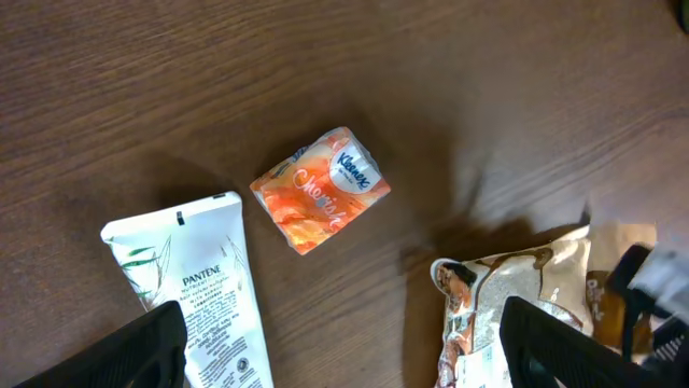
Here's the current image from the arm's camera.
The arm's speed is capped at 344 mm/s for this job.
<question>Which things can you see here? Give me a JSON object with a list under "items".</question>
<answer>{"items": ["orange Kleenex pack", "white Pantene tube", "brown and tan crinkled package", "dark wooden surface", "black gripper fingers"]}</answer>
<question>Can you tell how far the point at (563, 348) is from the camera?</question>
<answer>~7.0 cm</answer>
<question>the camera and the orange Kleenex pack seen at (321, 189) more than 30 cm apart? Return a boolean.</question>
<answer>false</answer>
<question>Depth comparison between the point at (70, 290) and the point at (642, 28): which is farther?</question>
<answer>the point at (642, 28)</answer>
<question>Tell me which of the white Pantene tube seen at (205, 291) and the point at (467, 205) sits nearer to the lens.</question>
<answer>the white Pantene tube seen at (205, 291)</answer>
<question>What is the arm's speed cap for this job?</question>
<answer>The arm's speed is capped at 344 mm/s.</answer>
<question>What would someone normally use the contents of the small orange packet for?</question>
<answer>They are normally used for wiping the nose or face.</answer>
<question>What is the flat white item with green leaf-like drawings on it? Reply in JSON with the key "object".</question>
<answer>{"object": "Pantene tube"}</answer>
